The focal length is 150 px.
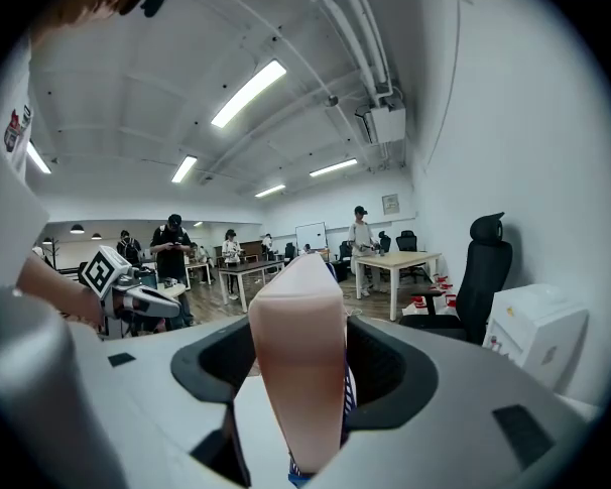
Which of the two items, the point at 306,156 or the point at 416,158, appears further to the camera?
the point at 306,156

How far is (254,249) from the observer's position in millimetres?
7103

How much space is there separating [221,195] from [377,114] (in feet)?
17.579

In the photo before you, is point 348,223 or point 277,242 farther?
point 277,242

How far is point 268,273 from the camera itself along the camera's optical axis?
6.171 metres

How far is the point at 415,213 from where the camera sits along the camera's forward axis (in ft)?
12.190

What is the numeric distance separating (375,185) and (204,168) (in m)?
5.258

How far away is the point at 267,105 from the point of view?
2.101 m

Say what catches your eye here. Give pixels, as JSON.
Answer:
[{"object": "folder", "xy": [296, 369]}, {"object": "file holder", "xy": [300, 477]}]

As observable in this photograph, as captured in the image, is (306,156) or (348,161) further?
(306,156)

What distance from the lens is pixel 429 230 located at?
263.3cm

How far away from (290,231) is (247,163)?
3.021 meters

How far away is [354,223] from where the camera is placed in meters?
2.824

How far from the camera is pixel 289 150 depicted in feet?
11.582

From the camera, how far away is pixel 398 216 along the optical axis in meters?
4.034

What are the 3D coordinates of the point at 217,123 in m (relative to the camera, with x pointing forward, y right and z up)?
(1.569, -1.205, 1.665)

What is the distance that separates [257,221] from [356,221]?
4720mm

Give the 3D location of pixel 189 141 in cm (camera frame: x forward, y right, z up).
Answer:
(258.9, -270.7, 239.9)
